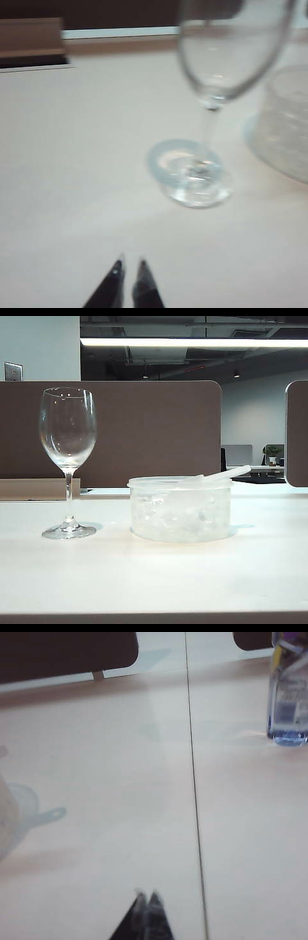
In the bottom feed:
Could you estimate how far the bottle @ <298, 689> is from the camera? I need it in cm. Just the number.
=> 31.1
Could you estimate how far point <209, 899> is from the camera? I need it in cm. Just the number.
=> 21.3
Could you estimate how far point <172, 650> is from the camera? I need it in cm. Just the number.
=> 77.3
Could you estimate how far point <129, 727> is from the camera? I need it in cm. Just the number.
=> 46.1
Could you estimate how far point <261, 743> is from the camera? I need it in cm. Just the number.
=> 36.1
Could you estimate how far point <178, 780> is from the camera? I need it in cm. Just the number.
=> 33.2
